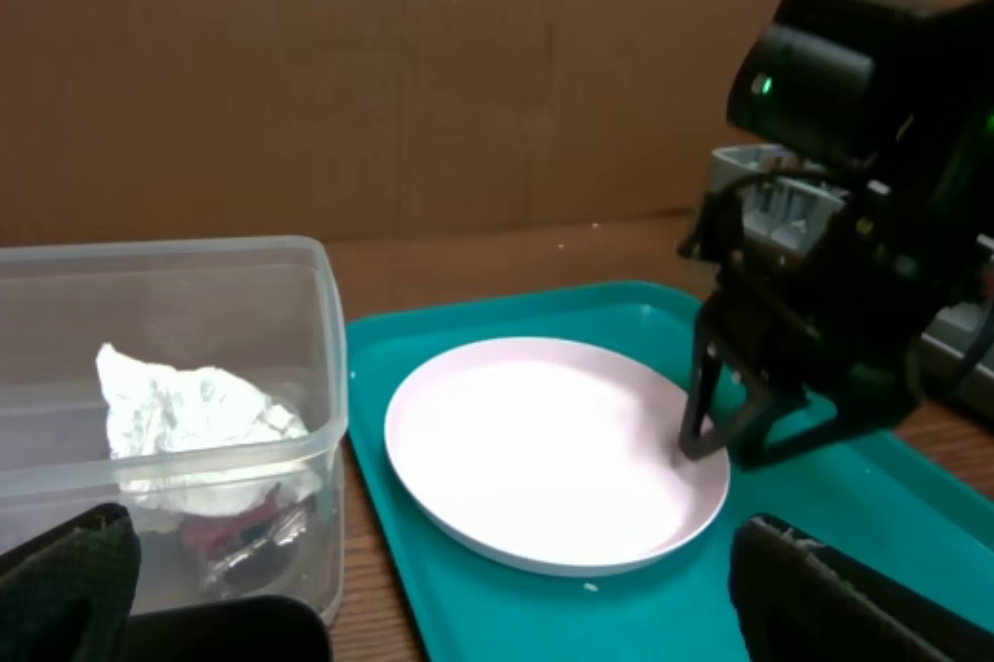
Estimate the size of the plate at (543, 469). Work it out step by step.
True size ≈ 18.1 cm
Opposite edges: (387, 419), (725, 494)
Size in pixels = √((725 - 387)² + (494 - 419)²) = 346 px
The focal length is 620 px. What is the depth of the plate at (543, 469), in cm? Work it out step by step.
Depth = focal length × true size / size in pixels = 620 × 18.1 / 346 = 32.4 cm
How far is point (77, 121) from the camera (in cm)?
50.7
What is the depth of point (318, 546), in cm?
24.6
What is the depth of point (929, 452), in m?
0.378
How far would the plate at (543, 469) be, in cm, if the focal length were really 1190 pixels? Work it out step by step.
Depth = focal length × true size / size in pixels = 1190 × 18.1 / 346 = 62.3 cm
